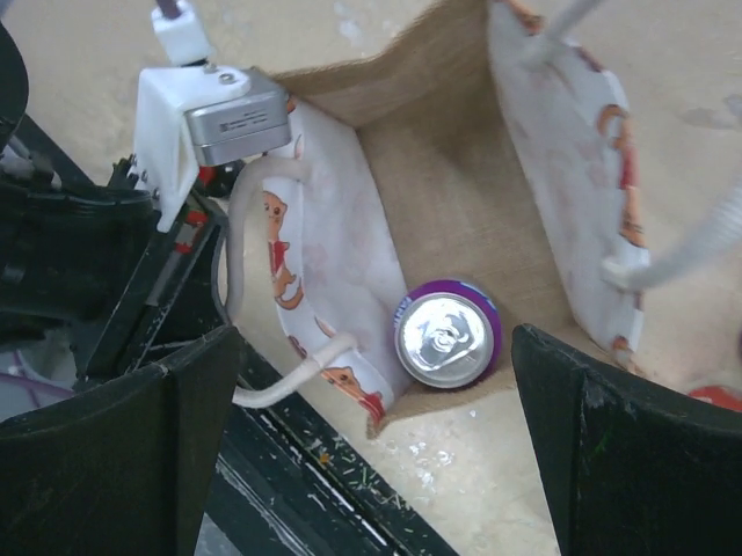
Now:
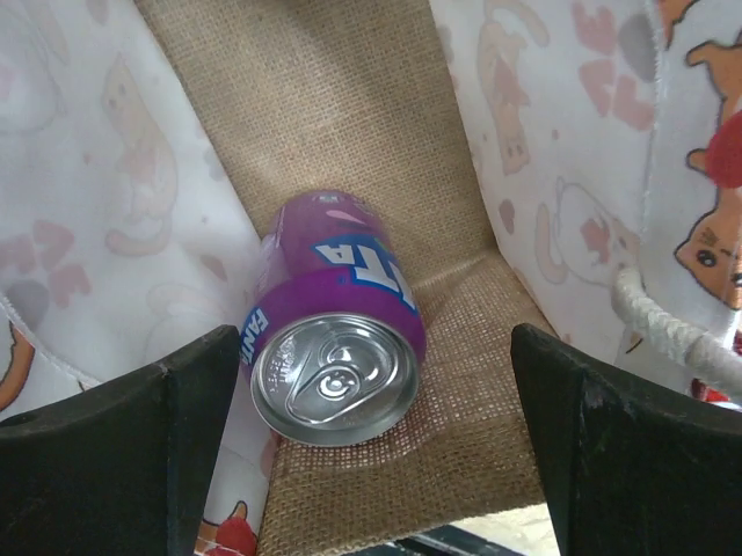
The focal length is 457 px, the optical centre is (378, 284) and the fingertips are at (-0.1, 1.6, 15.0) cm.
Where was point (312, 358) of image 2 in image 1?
[431, 323]
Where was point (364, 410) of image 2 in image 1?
[459, 367]
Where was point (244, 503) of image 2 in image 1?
[381, 393]
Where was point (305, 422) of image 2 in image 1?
[423, 366]
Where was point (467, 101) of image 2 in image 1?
[547, 217]
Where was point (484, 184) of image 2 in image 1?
[560, 270]
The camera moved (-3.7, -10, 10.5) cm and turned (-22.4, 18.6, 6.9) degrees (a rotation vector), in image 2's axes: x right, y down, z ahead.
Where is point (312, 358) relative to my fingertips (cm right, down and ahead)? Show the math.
Same point in image 1: (431, 323)
Lens distortion: small
Corrected for the turn = (431, 323) rotated by (22.4, -18.6, -6.9) degrees = (271, 140)
Parallax in y = 140 - 358 = -218 px
Pixels from centre = 140 - 284 = -144 px
Depth = (focal length * move down - pixels from centre * move ahead) / parallax = (457 * (-10) - (-144) * 10.5) / (-218) = (-4570 - (-1512)) / (-218) = -3058 / (-218) = 14.0 cm
Right of the camera = (x - centre x) * depth / focal length = (312 - 378) * 14.0 / 457 = -2.0 cm
Down from the camera = (y - centre y) * depth / focal length = (358 - 284) * 14.0 / 457 = 2.3 cm
Offset = (right, down, depth) - fingertips = (-2.0, 2.3, 14.0) - (-0.1, 1.6, 15.0) = (-1.9, 0.7, -1.0) cm
Would the fingertips close on that exact spot? yes
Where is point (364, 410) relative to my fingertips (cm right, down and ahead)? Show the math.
Same point in image 1: (459, 367)
Lens distortion: small
Corrected for the turn = (459, 367) rotated by (22.4, -18.6, -6.9) degrees = (306, 184)
Parallax in y = 184 - 410 = -226 px
Pixels from centre = 184 - 284 = -100 px
Depth = (focal length * move down - pixels from centre * move ahead) / parallax = (457 * (-10) - (-100) * 10.5) / (-226) = (-4570 - (-1050)) / (-226) = -3520 / (-226) = 15.6 cm
Right of the camera = (x - centre x) * depth / focal length = (364 - 378) * 15.6 / 457 = -0.5 cm
Down from the camera = (y - centre y) * depth / focal length = (410 - 284) * 15.6 / 457 = 4.3 cm
Offset = (right, down, depth) - fingertips = (-0.5, 4.3, 15.6) - (-0.1, 1.6, 15.0) = (-0.4, 2.7, 0.6) cm
Would the fingertips close on that exact spot? no
